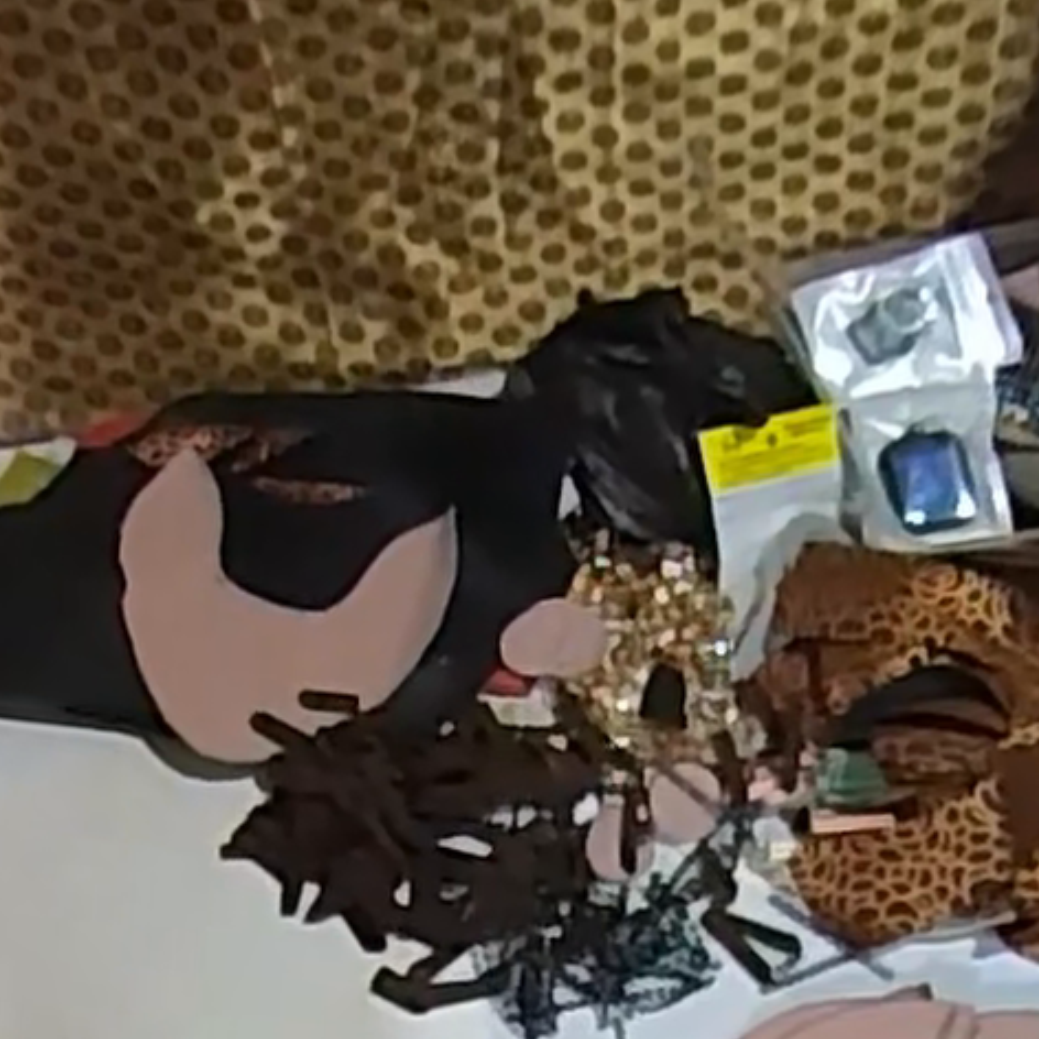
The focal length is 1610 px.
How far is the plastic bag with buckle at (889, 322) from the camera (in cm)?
81.8
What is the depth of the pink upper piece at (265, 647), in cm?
80.0
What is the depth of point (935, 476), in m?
0.79
